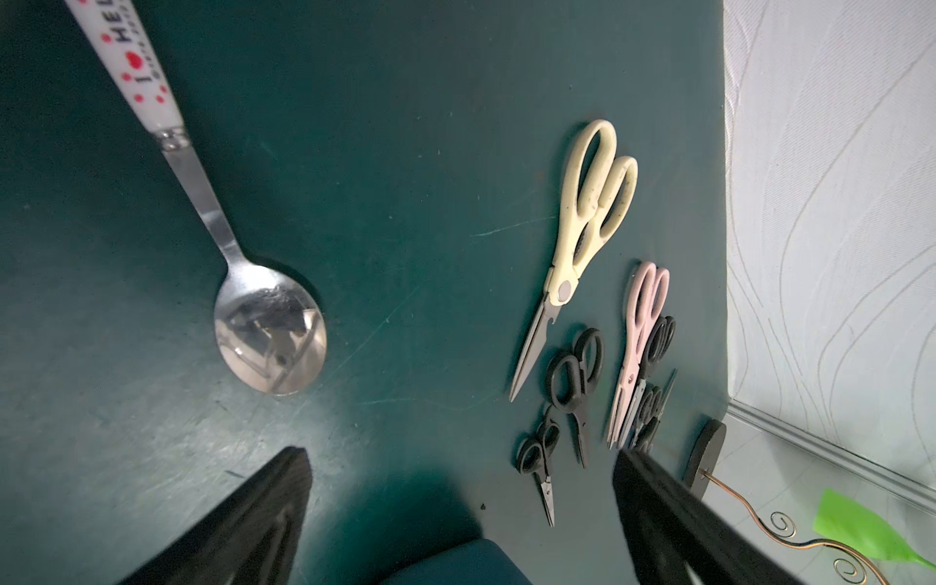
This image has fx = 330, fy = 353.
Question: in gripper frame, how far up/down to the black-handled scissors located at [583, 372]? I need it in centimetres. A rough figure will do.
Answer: Down by 11 centimetres.

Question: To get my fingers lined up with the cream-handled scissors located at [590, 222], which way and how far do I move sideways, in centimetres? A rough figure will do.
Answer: Right by 9 centimetres.

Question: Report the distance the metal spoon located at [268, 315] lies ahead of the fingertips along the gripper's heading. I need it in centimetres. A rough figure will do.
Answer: Approx. 5 centimetres.

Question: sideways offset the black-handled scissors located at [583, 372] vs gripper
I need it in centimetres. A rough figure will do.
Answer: Right by 10 centimetres.

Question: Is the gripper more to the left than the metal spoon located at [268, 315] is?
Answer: No.

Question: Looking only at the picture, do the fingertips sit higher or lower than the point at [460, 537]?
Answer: Higher.

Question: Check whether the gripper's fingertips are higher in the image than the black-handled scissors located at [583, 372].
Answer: No.

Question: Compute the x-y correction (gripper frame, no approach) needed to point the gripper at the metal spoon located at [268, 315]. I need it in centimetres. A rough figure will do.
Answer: Left by 8 centimetres, up by 2 centimetres.

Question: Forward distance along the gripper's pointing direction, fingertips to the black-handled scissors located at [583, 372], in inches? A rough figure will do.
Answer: Approx. 6 inches.

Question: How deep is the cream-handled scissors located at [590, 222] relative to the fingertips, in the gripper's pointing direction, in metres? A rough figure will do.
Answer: Approx. 0.17 metres.

